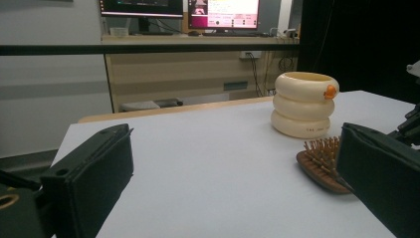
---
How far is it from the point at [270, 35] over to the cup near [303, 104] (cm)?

162.8 centimetres

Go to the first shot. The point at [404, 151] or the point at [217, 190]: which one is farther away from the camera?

the point at [217, 190]

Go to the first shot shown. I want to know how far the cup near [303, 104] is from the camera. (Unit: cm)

34.5 centimetres

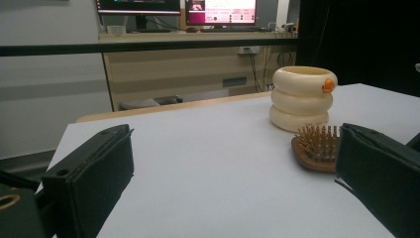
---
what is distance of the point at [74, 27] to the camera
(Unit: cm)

117.3 centimetres

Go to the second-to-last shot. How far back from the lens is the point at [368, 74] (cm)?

139.3 centimetres

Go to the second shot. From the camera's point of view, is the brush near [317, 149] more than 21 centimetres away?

yes

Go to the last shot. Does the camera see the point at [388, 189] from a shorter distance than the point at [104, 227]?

yes

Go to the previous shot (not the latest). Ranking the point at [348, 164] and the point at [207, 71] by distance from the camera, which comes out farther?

the point at [207, 71]

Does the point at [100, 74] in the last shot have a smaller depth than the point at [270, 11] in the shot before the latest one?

yes

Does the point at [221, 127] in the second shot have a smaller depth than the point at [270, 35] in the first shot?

yes

